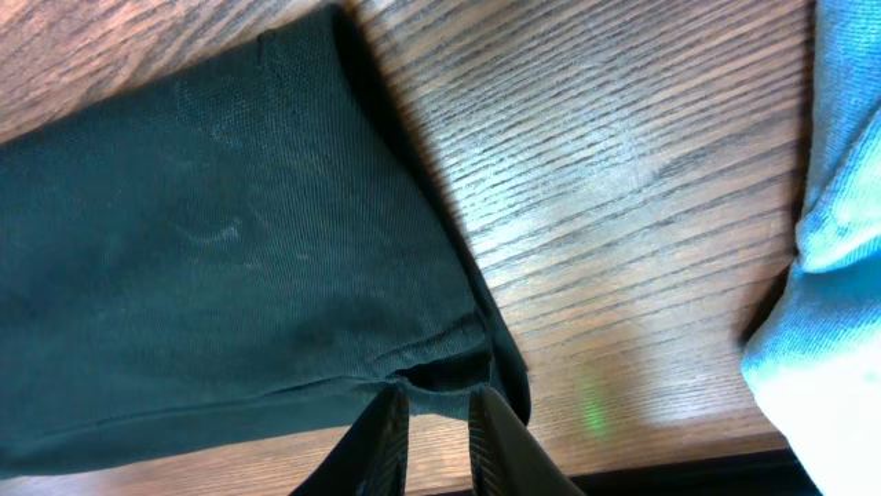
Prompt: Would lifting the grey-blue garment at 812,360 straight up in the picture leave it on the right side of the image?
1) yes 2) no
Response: 1

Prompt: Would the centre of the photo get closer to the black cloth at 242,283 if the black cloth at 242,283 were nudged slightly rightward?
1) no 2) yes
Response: 2

